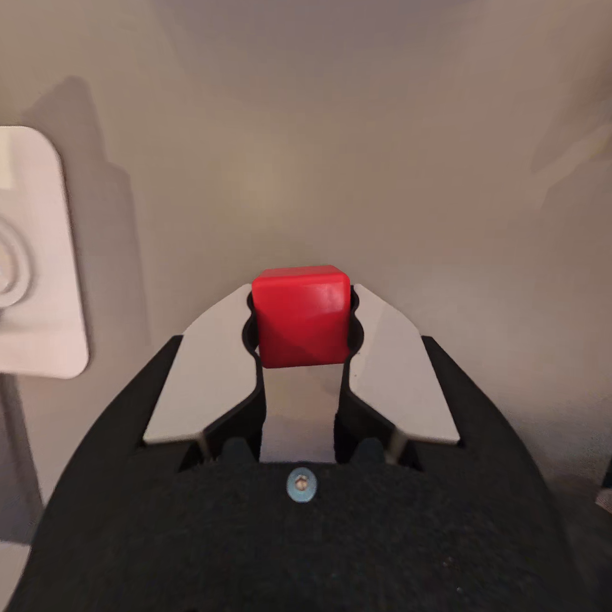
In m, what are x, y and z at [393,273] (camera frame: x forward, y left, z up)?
(0.208, -0.071, 0.026)

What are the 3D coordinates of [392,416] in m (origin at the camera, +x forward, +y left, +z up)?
(0.065, -0.022, -0.028)

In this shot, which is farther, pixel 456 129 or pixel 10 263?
pixel 10 263

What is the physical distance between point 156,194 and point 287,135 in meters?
0.119

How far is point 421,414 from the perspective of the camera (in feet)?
0.215

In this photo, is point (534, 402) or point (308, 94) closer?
point (308, 94)

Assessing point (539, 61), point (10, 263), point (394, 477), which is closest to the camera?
point (394, 477)

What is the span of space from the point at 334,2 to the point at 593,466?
418 mm

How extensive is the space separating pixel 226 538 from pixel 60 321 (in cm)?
30.6

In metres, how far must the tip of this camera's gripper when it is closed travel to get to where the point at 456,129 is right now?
0.163

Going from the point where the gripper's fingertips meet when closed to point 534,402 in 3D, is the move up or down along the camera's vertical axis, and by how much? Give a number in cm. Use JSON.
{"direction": "down", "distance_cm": 9.1}

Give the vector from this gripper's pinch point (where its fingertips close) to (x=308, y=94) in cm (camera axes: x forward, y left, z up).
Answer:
(4.5, -0.3, 14.5)

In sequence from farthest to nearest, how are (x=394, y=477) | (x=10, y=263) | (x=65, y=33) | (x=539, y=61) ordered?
(x=10, y=263) → (x=65, y=33) → (x=539, y=61) → (x=394, y=477)

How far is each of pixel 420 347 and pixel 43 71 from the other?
342mm

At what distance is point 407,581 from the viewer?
3.8 centimetres

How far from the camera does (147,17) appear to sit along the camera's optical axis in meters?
0.190

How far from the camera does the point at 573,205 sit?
0.183 meters

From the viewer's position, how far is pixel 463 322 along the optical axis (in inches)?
8.24

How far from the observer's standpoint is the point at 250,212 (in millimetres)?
211

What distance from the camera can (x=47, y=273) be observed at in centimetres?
23.9

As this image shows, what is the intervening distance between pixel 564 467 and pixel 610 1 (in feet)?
1.111

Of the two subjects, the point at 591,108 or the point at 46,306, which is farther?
the point at 46,306

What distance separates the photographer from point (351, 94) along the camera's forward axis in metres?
0.185

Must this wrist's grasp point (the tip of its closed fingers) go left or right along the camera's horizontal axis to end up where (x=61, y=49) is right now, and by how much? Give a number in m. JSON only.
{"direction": "left", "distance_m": 0.190}

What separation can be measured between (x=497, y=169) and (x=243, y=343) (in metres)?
0.216

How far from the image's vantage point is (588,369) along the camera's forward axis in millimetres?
206

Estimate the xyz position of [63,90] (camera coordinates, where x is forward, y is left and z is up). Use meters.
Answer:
(0.207, 0.196, 0.174)
